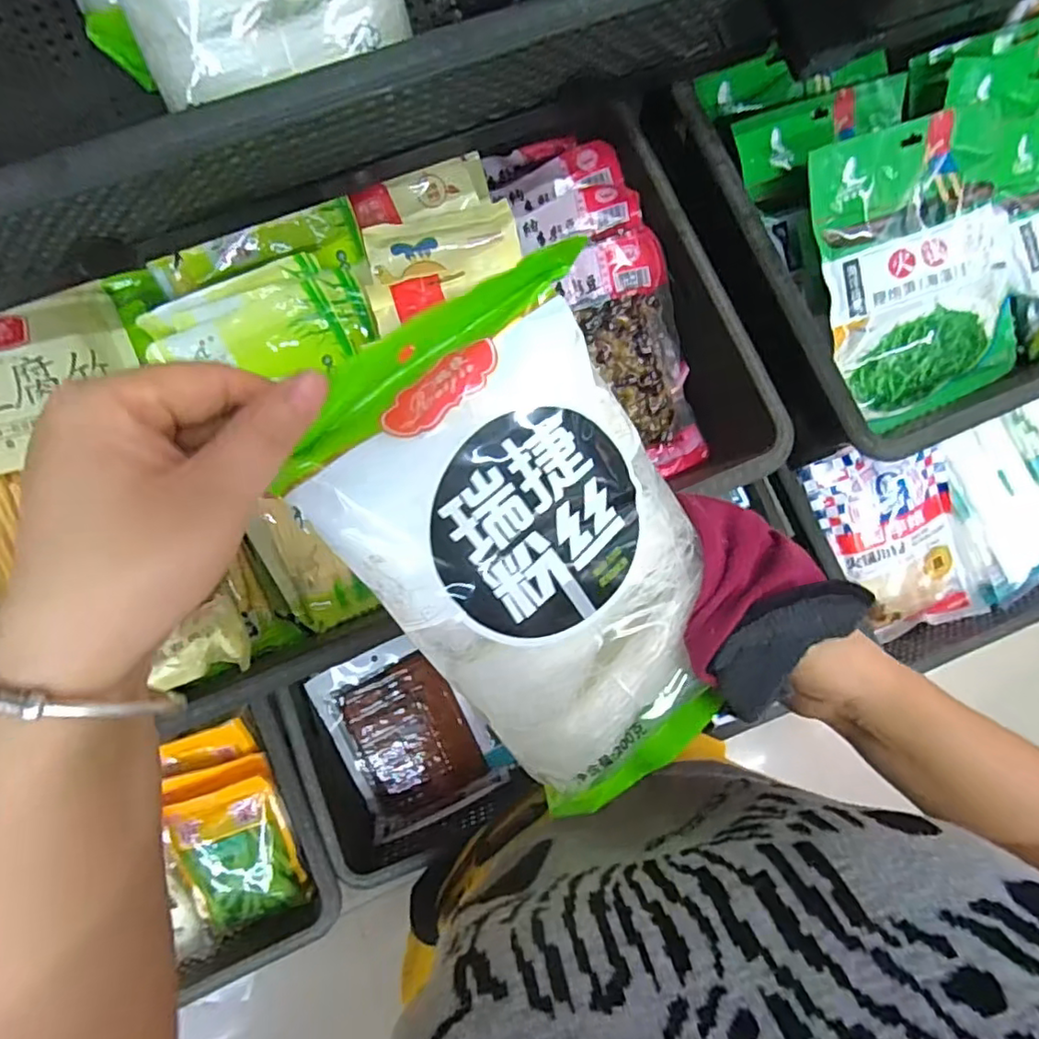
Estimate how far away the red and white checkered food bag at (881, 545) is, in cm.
72.0
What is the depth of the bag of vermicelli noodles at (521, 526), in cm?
26.7
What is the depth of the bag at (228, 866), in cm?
63.5
